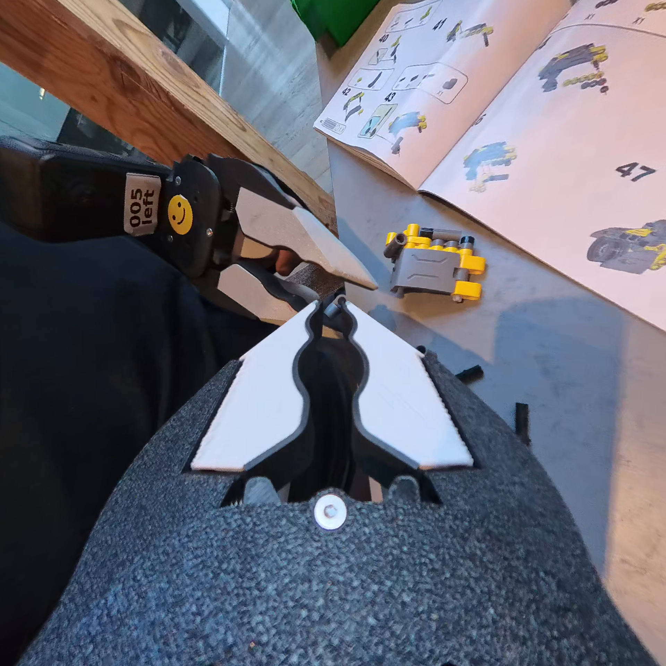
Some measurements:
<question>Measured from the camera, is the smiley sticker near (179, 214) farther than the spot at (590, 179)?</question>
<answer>Yes.</answer>
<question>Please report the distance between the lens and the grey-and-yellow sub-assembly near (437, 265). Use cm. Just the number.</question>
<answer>16.3</answer>
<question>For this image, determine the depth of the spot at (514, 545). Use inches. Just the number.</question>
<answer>2.0</answer>
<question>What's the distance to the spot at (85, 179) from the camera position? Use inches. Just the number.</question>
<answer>5.5</answer>
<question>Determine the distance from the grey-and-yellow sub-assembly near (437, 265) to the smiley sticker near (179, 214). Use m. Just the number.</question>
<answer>0.174</answer>
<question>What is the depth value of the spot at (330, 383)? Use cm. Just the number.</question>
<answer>32.3</answer>
